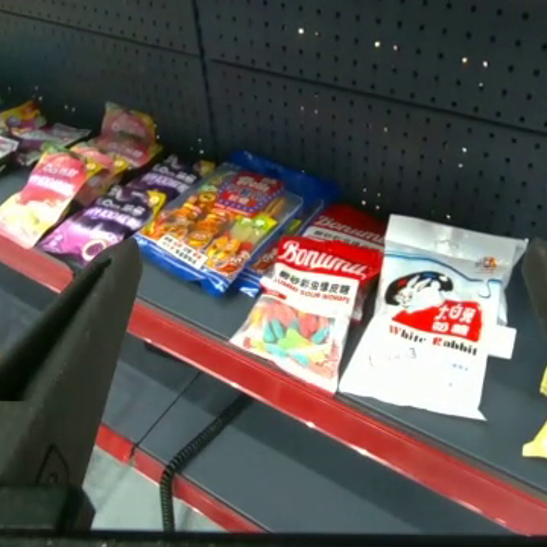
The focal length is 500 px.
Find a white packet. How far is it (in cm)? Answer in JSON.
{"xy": [417, 366], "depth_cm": 50.5}
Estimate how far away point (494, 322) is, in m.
0.522
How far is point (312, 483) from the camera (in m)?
0.844
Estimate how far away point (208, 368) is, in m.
0.572
